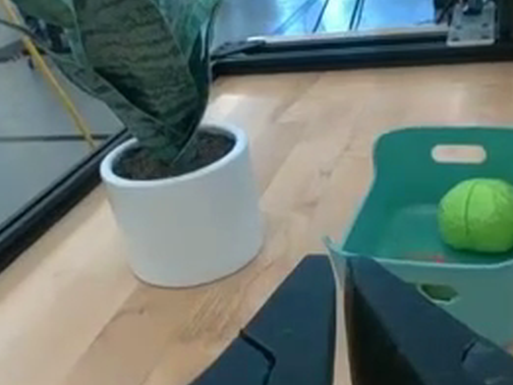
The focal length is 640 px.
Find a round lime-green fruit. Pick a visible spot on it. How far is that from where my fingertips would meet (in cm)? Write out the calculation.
Where the fingertips would meet: pixel (343, 289), depth ~ 11.0 cm
Round lime-green fruit: pixel (482, 219), depth ~ 36.1 cm
Forward = object depth - fingertip depth = 36.1 - 11.0 = 25.1 cm
Right of the fingertips ~ 10.2 cm
Down from the fingertips ~ 0.4 cm
Straight-line distance = sqrt(forward**2 + right**2 + down**2) = sqrt(25.1**2 + 10.2**2 + 0.4**2) = 27.1 cm
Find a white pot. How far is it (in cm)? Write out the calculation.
Position in the image: (189, 215)
Opposite edges: (118, 221), (257, 193)
Size in the image = sqrt((257 - 118)**2 + (221 - 193)**2) = 142 px
Actual size ~ 8.8 cm
Depth = focal length * actual size / size in the image = 640 * 8.8 / 142 = 39.7 cm
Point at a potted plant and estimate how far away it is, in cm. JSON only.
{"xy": [128, 14], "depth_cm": 31.3}
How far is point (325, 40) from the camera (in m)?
0.81
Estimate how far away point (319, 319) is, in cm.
8.1
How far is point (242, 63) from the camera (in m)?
0.79
